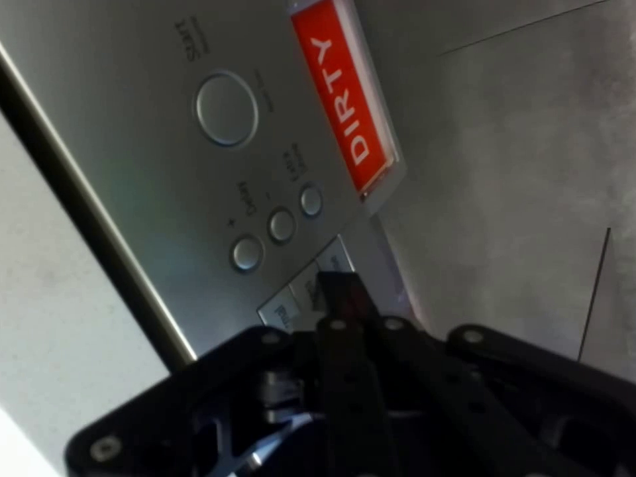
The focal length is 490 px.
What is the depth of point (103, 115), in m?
0.124
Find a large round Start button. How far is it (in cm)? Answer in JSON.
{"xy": [225, 105], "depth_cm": 14.6}
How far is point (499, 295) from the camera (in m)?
1.002
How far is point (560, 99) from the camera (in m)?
0.755
